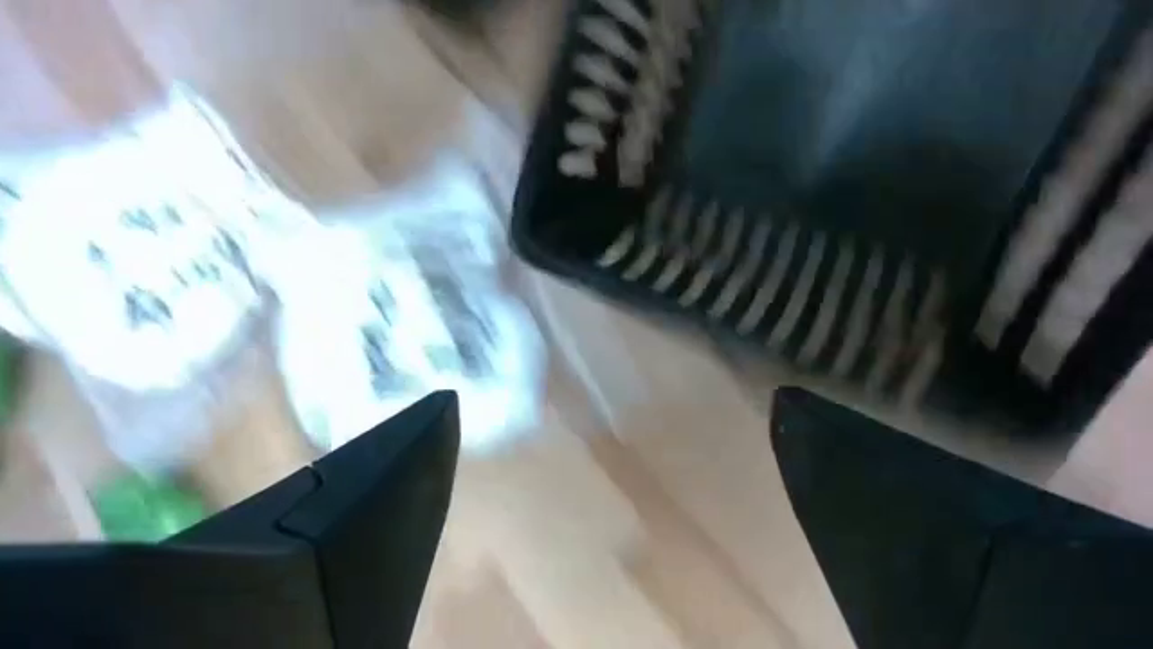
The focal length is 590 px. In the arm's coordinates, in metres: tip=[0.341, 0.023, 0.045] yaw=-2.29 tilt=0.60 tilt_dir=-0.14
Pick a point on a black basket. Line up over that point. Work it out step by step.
Black basket: pixel (798, 150)
Going straight down, the gripper lands at: (681, 414)
Gap right in the picture ≈ 0.032 m
Gap up in the picture ≈ 0.068 m
Picture right, in the arm's axes = (cos(yaw), sin(yaw)) = (cos(-2.29), sin(-2.29)) = (-0.659, -0.752)
Picture up, in the arm's axes = (-sin(yaw), cos(yaw)) = (0.752, -0.659)
Move = gap right · picture right + gap up · picture up = 0.032 · (-0.659, -0.752) + 0.068 · (0.752, -0.659) = (0.030, -0.069) m
Target = tip + move = (0.341, 0.023) + (0.030, -0.069) = (0.371, -0.046) m
Length of the move = √(0.030² + (-0.069)²) = 0.075 m
Lined up already (within 0.02 m)? 0.075 ≥ 0.02, so no
